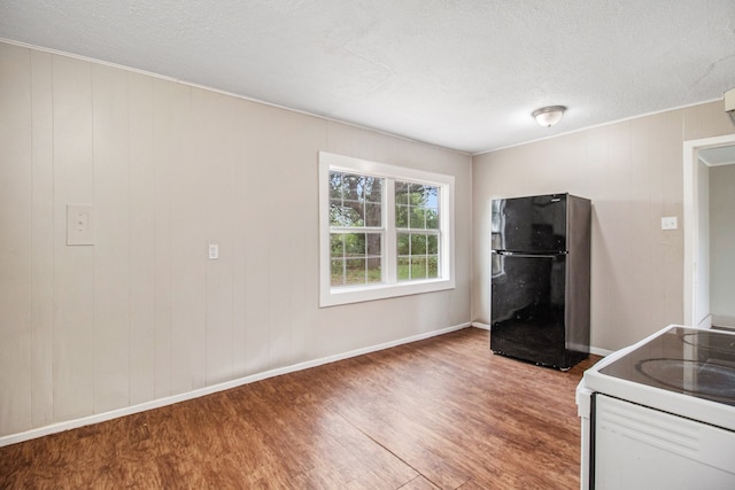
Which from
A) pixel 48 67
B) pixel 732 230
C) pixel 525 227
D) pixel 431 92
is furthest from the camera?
pixel 732 230

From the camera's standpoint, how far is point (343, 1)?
1771 millimetres

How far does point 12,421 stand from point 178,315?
102cm

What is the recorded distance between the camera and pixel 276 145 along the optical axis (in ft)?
10.1

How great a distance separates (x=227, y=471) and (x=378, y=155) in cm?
306

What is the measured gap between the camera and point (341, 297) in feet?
11.5

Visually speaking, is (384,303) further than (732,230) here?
No

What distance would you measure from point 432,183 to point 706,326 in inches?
156

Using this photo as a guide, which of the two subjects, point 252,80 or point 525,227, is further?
point 525,227

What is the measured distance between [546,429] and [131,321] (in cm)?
284

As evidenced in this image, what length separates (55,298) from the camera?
7.16ft

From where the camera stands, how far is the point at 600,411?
35.7 inches

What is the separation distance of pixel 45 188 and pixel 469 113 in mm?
3273

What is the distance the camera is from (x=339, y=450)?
2016mm

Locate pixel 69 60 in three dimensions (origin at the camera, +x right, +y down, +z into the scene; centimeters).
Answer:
(-189, -117, 222)

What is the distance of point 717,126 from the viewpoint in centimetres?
297

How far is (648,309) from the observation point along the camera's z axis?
3.34 meters

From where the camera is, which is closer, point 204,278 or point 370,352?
point 204,278

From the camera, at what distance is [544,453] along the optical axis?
197 centimetres

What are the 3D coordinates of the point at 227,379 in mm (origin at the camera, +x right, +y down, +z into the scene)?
(-1129, 1087, 2836)

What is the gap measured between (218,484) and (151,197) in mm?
1891

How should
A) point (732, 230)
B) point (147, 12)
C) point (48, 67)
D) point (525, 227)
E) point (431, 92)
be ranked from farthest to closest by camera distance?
point (732, 230), point (525, 227), point (431, 92), point (48, 67), point (147, 12)

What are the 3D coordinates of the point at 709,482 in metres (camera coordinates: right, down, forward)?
(0.73, 0.50, 0.74)
